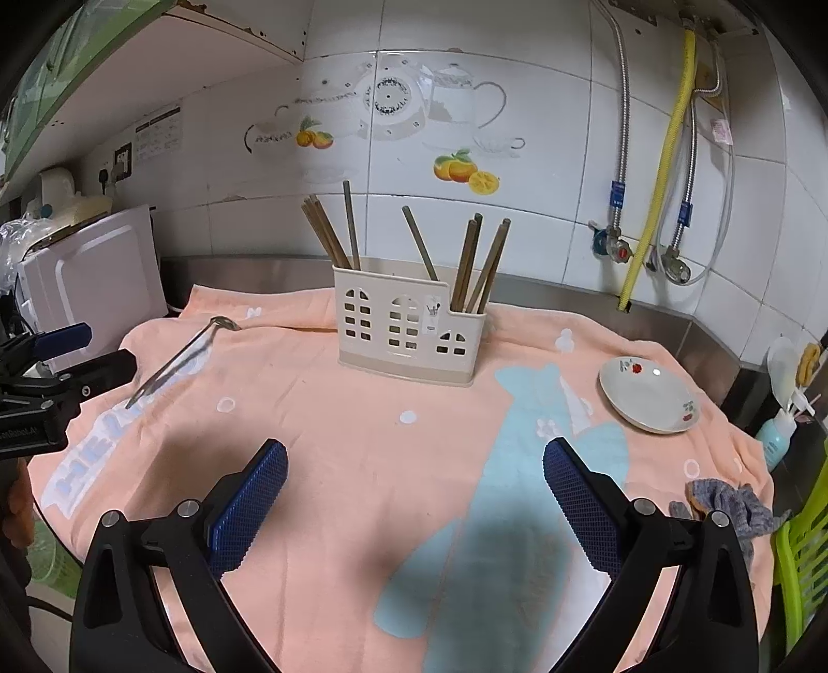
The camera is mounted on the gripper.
<question>Looking at the utensil holder, how wide is it? I need it in cm. Write numbers in words.</question>
<answer>Nineteen centimetres.</answer>
<question>If you measured straight from the utensil holder at 398,328 to the pink cloth at 389,458 with a ruler, what would you get? I need it in cm. Write numbers in words.</question>
<answer>Sixteen centimetres.</answer>
<question>depth of the metal spoon
I need it in cm. Write numbers in words.</question>
<answer>Forty-six centimetres.</answer>
